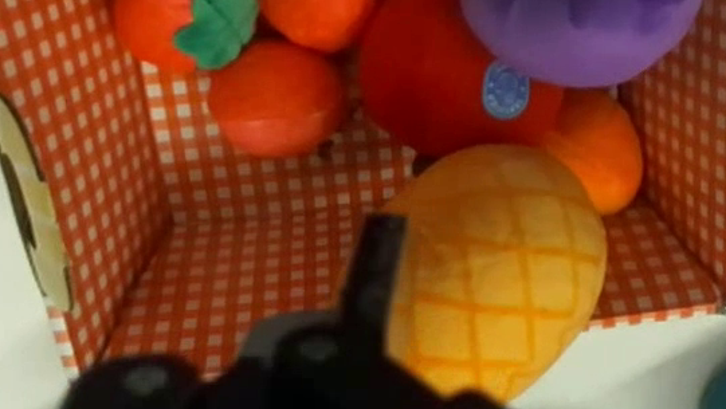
**Which one is closer to the lens, the spot at pixel x=497, y=297 or the spot at pixel x=360, y=382, in this image? Answer in a sentence.**
Between the spot at pixel x=497, y=297 and the spot at pixel x=360, y=382, the one closer to the camera is the spot at pixel x=360, y=382.

**So how far away from us is the spot at pixel x=380, y=228 in this picture? Answer in a sentence.**
The scene depth at the spot at pixel x=380, y=228 is 14.9 centimetres.

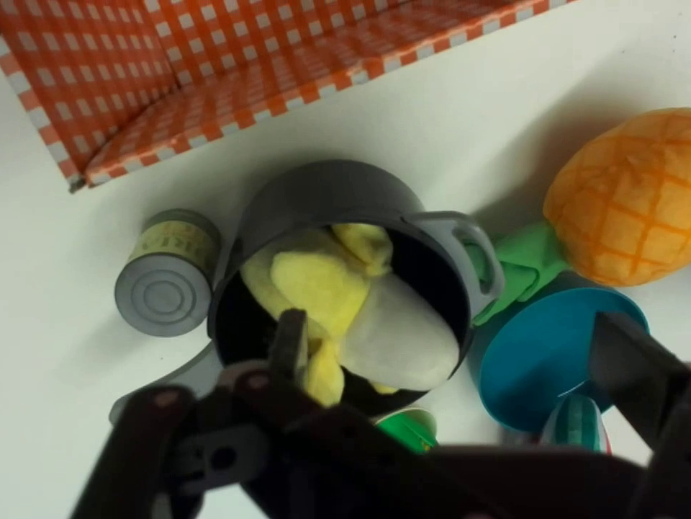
**Which one is closer to the lens, the spot at pixel x=299, y=241 or the spot at pixel x=509, y=279, in this image? Answer in a sentence.**
Between the spot at pixel x=299, y=241 and the spot at pixel x=509, y=279, the one closer to the camera is the spot at pixel x=299, y=241.

**So how far away from us is the spot at pixel x=376, y=432 in this picture? Answer in a sentence.**
The scene depth at the spot at pixel x=376, y=432 is 9.2 centimetres.

